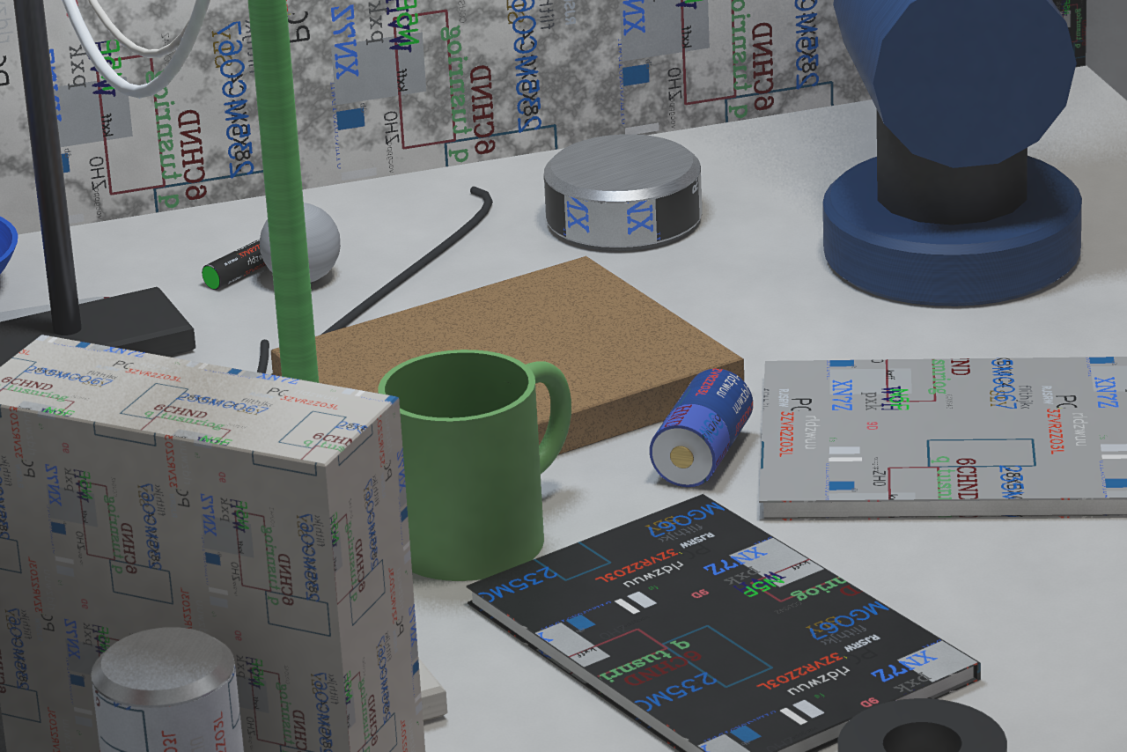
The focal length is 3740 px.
**Tell me the distance from the viewpoint to the book @ (718,632). Tell me briefly.**
The distance from the camera to the book @ (718,632) is 1.63 meters.

**Tell me the distance from the viewpoint to the can @ (622,192). Tell me briefly.**
The distance from the camera to the can @ (622,192) is 1.99 meters.

**Tell me the distance from the viewpoint to the battery @ (701,428). Tell me briefly.**
The distance from the camera to the battery @ (701,428) is 1.75 meters.

**Tell me the distance from the viewpoint to the spot at pixel (128,102). Tell me briefly.**
The distance from the camera to the spot at pixel (128,102) is 2.19 meters.

**Tell me the distance from the viewpoint to the spot at pixel (1115,25). Tell me briefly.**
The distance from the camera to the spot at pixel (1115,25) is 4.14 meters.

